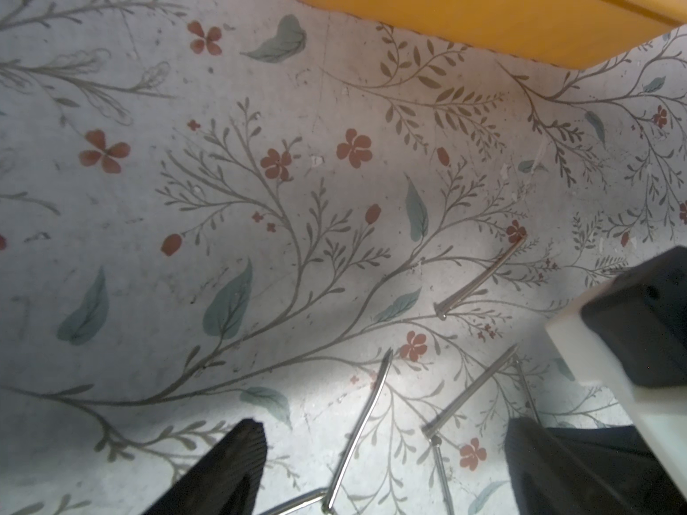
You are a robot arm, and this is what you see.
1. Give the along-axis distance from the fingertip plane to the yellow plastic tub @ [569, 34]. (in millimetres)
112 mm
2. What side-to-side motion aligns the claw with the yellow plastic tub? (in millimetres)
right by 90 mm
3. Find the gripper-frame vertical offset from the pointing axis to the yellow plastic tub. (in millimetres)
up by 116 mm
